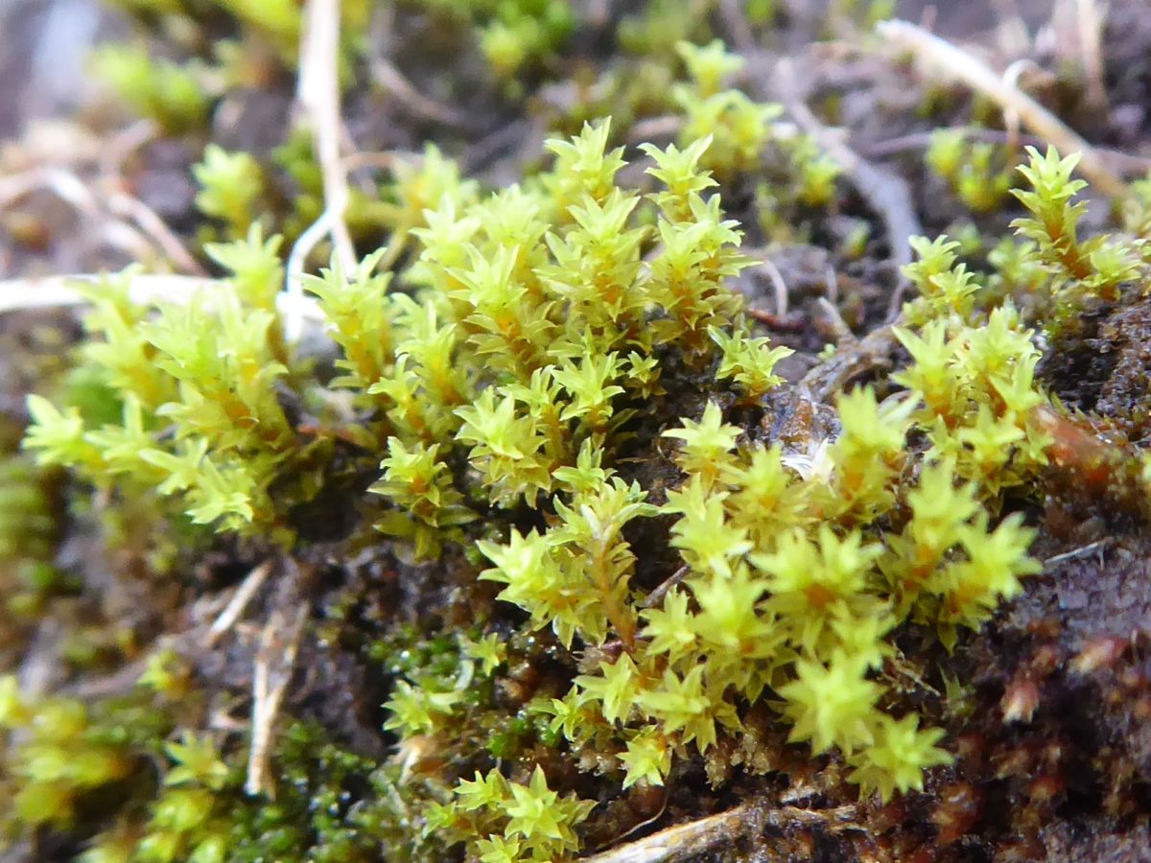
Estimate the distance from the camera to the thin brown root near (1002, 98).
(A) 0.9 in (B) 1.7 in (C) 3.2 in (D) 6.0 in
(B) 1.7 in
